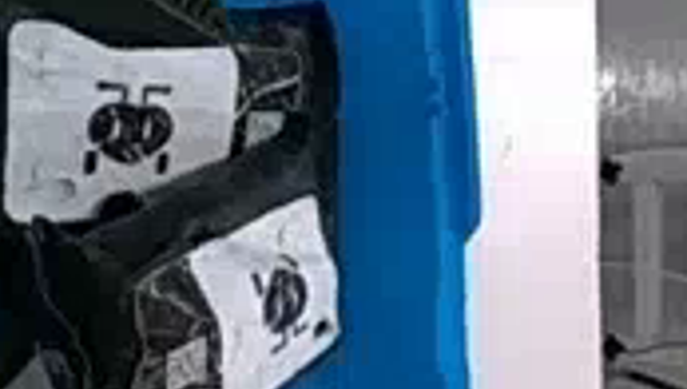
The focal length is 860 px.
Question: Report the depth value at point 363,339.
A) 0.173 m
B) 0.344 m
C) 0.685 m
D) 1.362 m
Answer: B)

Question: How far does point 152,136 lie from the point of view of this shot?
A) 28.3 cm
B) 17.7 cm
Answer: A)

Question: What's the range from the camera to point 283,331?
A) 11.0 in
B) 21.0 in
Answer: A)

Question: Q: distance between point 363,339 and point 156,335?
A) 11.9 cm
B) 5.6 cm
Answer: A)

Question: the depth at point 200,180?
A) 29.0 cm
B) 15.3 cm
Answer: A)

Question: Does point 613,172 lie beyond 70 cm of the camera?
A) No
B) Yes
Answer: B)

